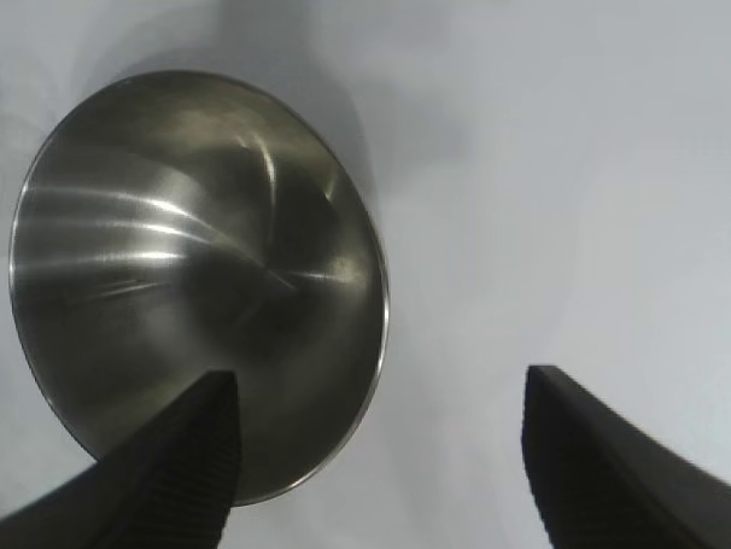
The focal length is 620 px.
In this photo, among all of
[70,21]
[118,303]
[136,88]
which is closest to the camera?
[136,88]

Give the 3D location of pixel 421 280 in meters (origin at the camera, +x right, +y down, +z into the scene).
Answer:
(0.033, 0.004, 0.362)

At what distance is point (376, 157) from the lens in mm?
364

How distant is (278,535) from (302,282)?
16.0 centimetres

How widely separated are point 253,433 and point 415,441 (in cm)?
9.4

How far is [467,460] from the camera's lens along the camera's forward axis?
36.2 cm

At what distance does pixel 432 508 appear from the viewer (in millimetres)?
369

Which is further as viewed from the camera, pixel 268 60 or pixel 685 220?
pixel 268 60

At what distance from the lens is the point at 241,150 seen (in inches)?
14.57

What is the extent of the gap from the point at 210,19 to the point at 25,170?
16.7 centimetres

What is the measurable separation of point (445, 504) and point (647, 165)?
8.69 inches

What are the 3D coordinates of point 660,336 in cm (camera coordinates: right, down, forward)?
(15.6, 3.3, 33.1)

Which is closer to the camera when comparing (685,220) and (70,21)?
(685,220)

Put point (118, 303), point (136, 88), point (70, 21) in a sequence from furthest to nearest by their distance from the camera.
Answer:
point (70, 21), point (118, 303), point (136, 88)

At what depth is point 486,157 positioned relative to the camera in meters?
0.348

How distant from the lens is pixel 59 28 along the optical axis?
41.4cm

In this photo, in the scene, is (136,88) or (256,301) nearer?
(136,88)

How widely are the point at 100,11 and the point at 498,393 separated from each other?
350 millimetres

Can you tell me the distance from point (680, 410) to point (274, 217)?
24.9 centimetres

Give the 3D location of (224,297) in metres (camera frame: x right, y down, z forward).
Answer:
(-0.087, 0.014, 0.385)

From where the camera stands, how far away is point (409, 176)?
1.180 ft

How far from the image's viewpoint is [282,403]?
36.1cm

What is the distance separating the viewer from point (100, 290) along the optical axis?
0.359m
